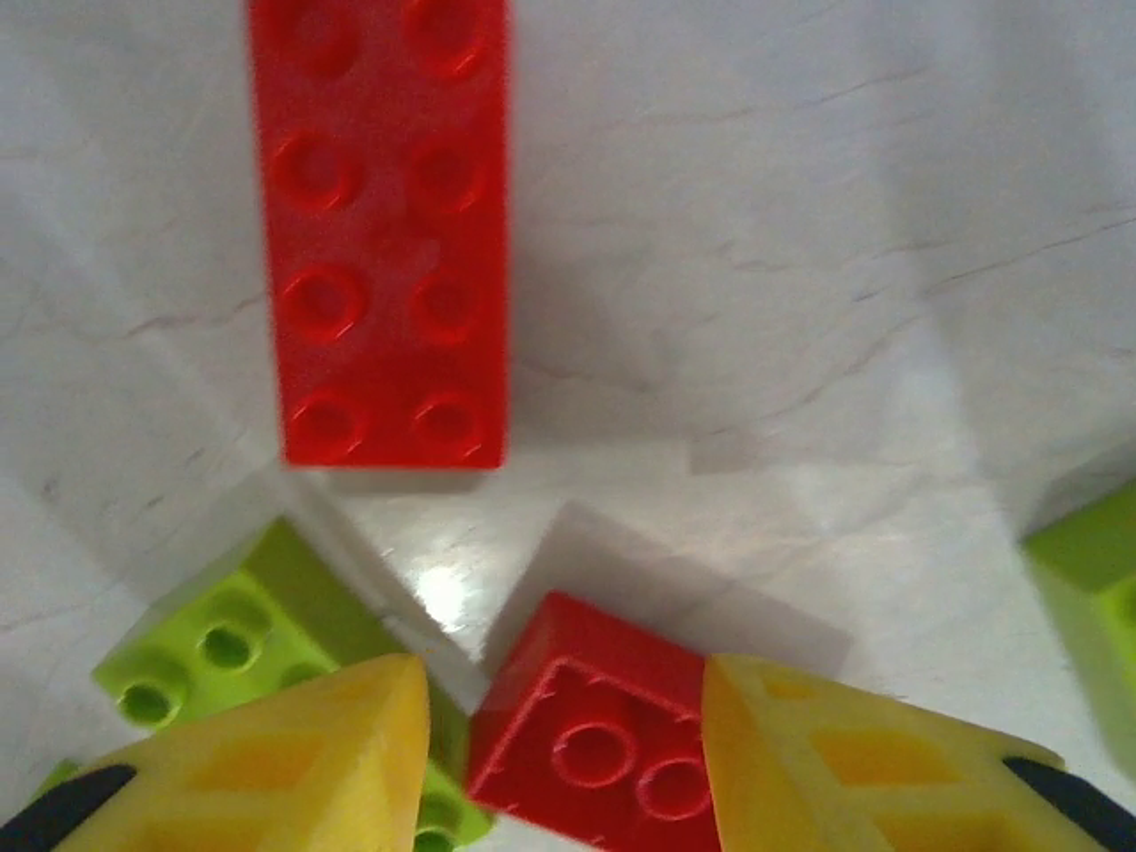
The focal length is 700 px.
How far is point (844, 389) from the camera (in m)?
0.119
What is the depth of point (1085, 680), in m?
0.137
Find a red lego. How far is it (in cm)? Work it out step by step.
Location: (380, 93)
Endpoints: (267, 234), (506, 234)
Span in pixels = 506 - 267 = 239 px
Actual span ≈ 3.0 cm
Distance from the camera = focal length · actual span / span in pixels = 700 · 3.0 / 239 = 8.8 cm
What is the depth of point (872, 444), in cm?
12.3
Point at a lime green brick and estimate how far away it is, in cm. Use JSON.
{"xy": [267, 622], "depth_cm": 10.5}
